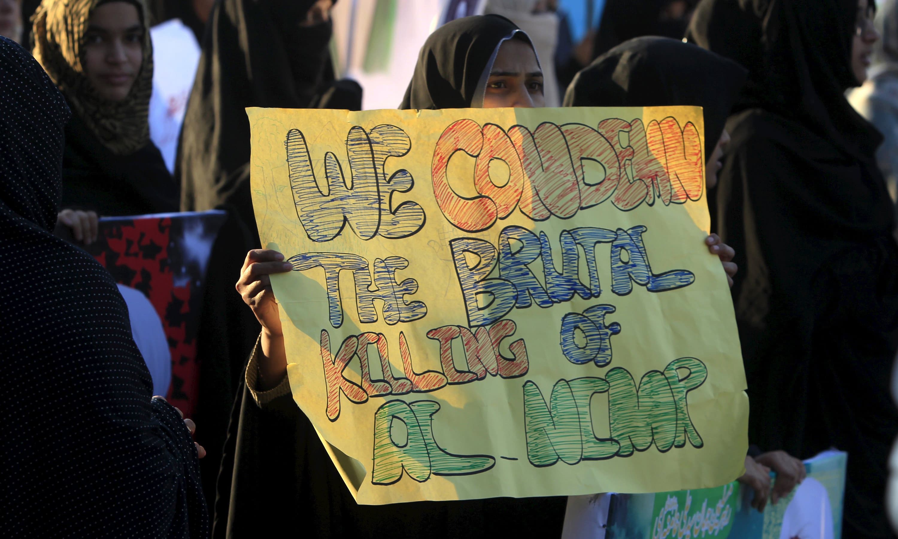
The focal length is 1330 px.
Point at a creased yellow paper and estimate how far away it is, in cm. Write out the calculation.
Position in the image: (503, 297)
Opposite edges: (255, 200), (747, 402)
Size in pixels = √((747 − 255)² + (402 − 200)²) = 532 px
Actual size ≈ 76.0 cm
Distance from the camera = focal length × actual size ÷ size in pixels = 1330 × 76.0 ÷ 532 = 190.0 cm
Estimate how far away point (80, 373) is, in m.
1.60
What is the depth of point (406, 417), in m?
1.82
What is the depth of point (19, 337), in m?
1.59
